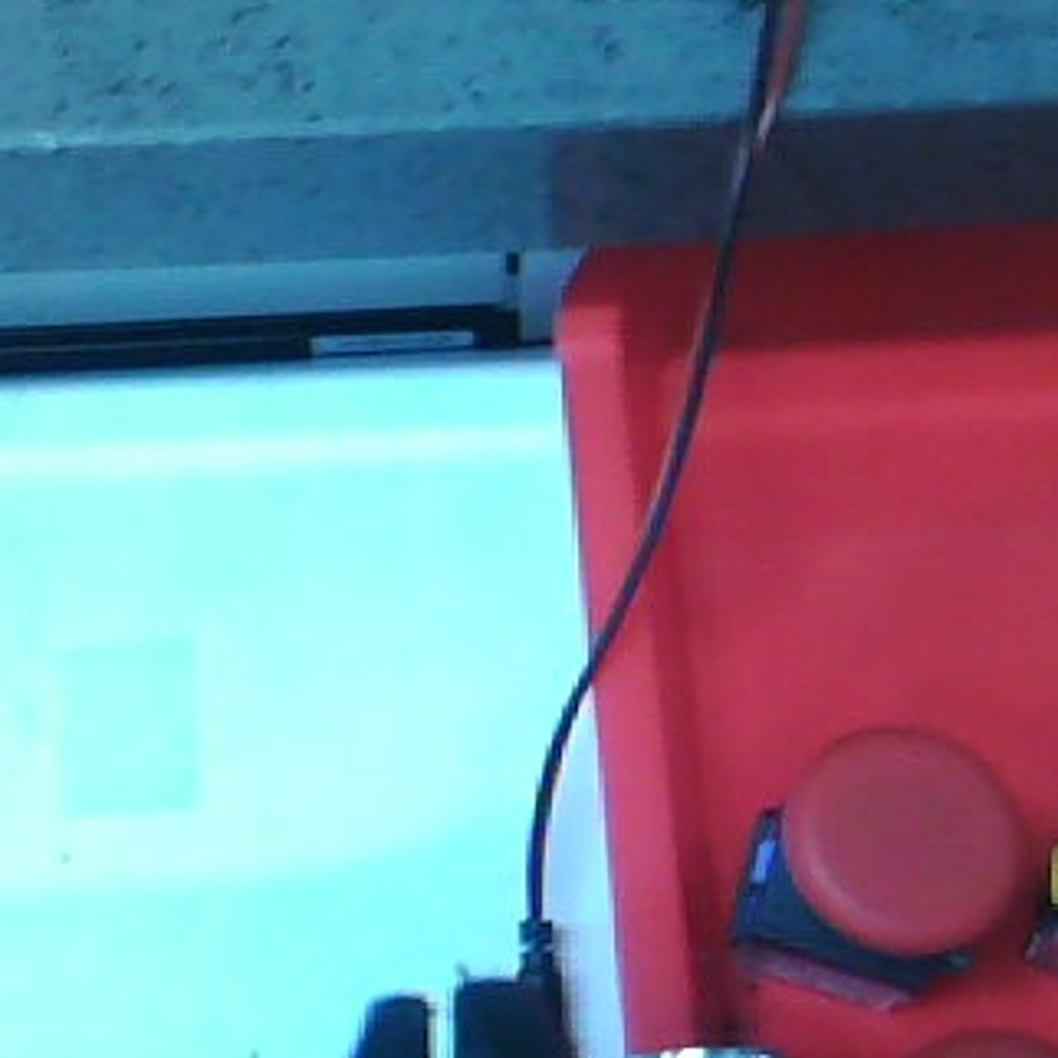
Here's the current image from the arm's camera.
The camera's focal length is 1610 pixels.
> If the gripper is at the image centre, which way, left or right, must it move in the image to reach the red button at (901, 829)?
Right.
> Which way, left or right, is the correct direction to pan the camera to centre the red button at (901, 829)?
Right.
